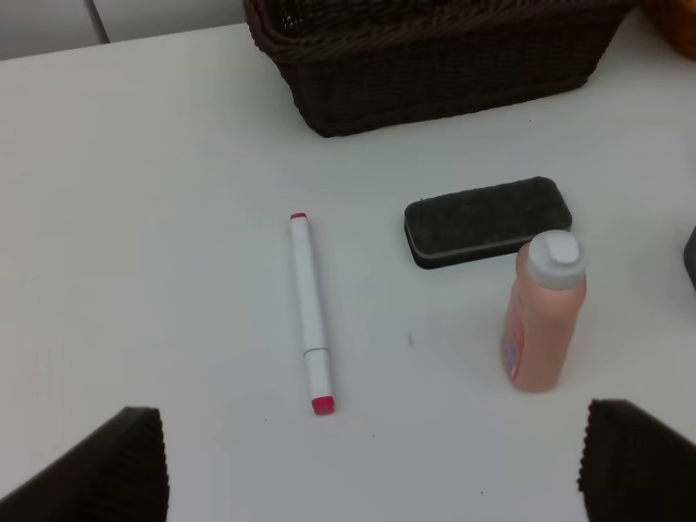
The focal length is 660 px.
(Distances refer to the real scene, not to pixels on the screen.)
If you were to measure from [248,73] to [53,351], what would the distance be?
297mm

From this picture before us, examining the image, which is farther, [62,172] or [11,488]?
[62,172]

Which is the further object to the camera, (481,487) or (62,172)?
(62,172)

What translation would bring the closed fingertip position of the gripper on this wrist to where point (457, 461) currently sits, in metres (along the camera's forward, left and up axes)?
(0.245, -0.054, -0.079)

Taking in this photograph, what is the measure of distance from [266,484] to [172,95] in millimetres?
361

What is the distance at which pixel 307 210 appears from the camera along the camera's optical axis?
49.1 cm

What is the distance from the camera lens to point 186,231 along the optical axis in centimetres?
48.5

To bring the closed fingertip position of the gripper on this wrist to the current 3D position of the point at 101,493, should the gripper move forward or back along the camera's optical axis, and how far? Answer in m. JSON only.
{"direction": "back", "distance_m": 0.027}

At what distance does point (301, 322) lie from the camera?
0.415 m

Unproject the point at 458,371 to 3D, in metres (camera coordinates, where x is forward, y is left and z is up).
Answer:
(0.403, -0.064, -0.065)

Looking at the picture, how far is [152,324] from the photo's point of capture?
437 millimetres

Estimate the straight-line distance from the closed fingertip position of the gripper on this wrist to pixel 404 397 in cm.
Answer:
27.6

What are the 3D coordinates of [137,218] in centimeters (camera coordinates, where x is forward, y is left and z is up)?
(49.5, 16.2, 3.5)

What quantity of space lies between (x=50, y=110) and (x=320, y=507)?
421 millimetres

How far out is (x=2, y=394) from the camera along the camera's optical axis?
41.2cm

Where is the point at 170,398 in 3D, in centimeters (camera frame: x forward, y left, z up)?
(40.4, 11.2, -8.1)

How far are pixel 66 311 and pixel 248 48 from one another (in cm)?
30.2

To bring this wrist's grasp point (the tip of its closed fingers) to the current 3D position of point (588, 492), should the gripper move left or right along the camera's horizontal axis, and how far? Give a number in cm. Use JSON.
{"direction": "right", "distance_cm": 3.9}

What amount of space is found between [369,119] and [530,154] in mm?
129

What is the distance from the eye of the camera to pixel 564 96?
55.1 centimetres

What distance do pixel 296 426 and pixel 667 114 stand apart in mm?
384

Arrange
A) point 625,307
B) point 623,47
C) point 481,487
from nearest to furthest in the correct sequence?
point 481,487, point 625,307, point 623,47

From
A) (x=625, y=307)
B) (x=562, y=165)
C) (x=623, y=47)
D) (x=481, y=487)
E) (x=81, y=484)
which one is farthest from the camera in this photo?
(x=623, y=47)

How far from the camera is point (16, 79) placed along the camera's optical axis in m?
0.605

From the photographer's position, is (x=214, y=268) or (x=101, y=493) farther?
(x=214, y=268)

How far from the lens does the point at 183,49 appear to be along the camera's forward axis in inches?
24.41

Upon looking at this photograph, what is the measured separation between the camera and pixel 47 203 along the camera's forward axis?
0.509 meters
